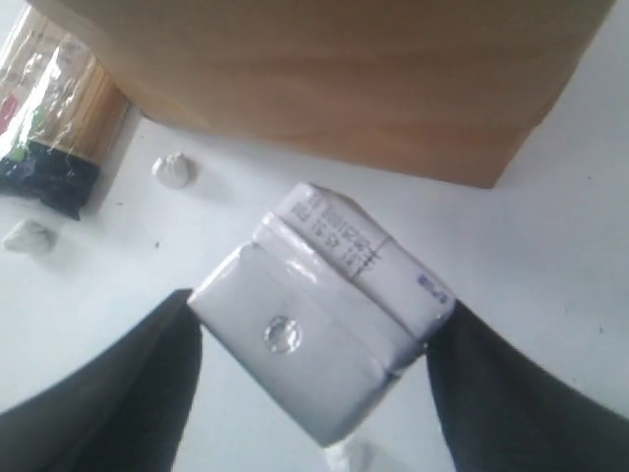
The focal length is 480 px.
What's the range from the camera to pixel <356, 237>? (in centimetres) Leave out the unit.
10.3
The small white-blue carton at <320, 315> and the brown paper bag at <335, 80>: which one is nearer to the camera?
small white-blue carton
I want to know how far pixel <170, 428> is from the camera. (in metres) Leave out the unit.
0.067
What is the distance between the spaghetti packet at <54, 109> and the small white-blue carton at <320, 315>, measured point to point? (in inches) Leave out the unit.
10.4
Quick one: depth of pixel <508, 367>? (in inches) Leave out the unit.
3.2
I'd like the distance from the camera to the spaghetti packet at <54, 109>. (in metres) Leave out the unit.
0.293
